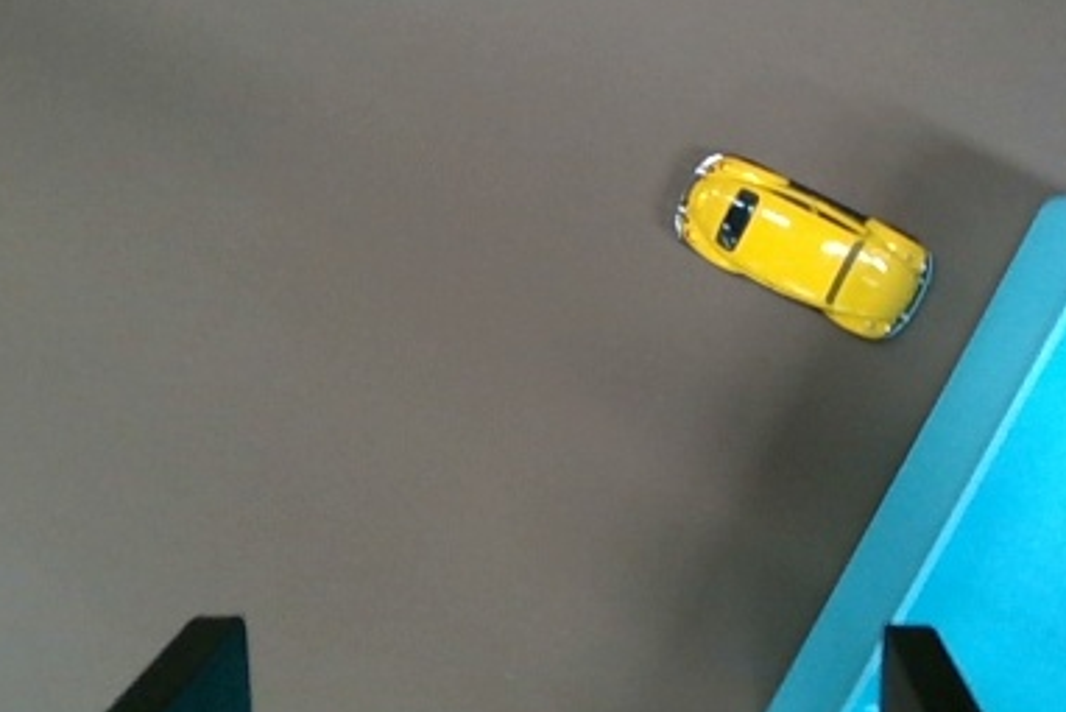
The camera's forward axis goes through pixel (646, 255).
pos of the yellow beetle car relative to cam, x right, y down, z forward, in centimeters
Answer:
(4.4, -1.4, 44.0)
